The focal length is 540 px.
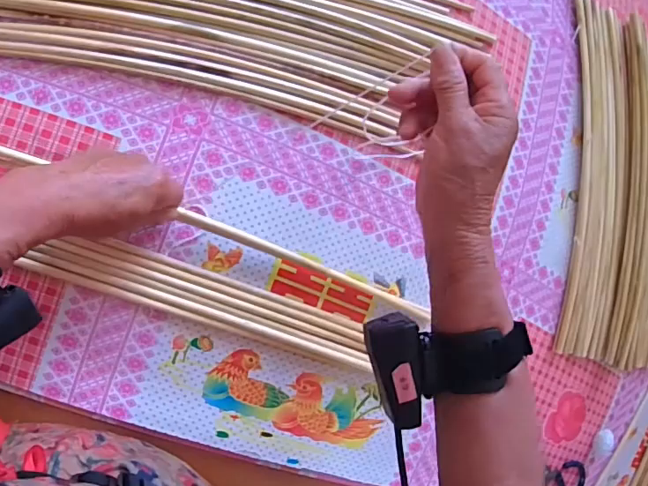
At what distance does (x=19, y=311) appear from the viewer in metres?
0.29

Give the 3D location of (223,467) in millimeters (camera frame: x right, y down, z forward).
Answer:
(-89, 214, 483)

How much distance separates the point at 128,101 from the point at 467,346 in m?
0.33

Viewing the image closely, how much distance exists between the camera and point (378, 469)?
0.56 m

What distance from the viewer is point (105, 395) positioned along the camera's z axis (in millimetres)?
432

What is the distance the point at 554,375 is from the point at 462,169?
46.5cm

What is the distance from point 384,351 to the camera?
0.34 meters

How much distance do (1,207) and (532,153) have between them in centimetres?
56.5

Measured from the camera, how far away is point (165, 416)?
455 mm

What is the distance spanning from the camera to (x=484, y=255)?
322 mm

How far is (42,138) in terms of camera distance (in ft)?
1.32

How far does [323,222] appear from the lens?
508 mm

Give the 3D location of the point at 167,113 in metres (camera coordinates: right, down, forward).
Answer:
(-0.129, -0.113, 0.444)

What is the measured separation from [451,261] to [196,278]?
229 millimetres

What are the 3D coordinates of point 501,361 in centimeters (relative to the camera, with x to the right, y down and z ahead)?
(11.0, 6.6, 31.2)

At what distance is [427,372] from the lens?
338 mm

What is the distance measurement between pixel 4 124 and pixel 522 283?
56.6 cm
